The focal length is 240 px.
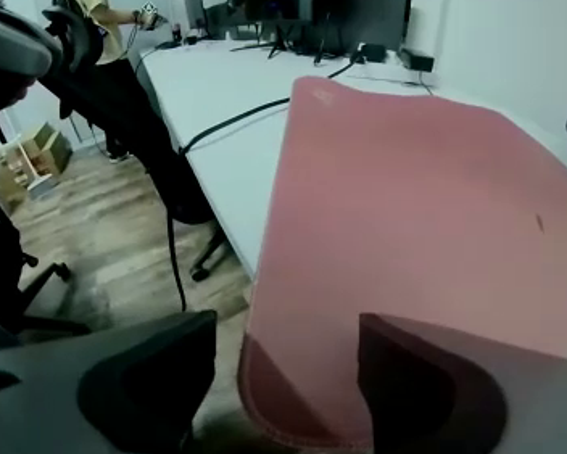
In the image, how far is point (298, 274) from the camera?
0.450ft

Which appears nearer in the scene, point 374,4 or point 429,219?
point 429,219

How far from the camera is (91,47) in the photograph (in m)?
0.354

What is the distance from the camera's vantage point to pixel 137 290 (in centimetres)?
95.3

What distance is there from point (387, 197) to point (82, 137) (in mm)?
2775

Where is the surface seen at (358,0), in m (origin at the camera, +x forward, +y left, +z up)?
(0.502, -0.215, 0.635)

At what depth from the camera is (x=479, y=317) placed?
107 millimetres

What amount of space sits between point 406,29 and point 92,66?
81.0cm

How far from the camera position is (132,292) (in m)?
0.945

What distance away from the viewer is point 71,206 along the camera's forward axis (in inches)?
52.32

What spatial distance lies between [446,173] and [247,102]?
0.299m

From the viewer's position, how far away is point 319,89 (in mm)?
346

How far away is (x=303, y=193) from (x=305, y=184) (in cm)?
1.2

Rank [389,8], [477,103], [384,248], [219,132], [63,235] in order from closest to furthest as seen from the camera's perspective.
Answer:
[384,248]
[219,132]
[477,103]
[389,8]
[63,235]

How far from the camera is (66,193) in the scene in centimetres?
142.4

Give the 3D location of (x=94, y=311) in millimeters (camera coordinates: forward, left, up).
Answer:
(869, 794, -376)

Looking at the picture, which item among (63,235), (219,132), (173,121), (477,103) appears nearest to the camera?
(219,132)

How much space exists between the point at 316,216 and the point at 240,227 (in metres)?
0.053

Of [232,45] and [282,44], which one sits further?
[232,45]

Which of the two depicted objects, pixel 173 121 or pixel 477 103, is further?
pixel 477 103

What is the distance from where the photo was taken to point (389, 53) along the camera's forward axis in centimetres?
45.9

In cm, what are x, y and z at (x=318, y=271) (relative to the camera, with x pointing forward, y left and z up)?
(13.8, -2.0, -2.5)

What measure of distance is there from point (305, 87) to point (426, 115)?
0.190 meters
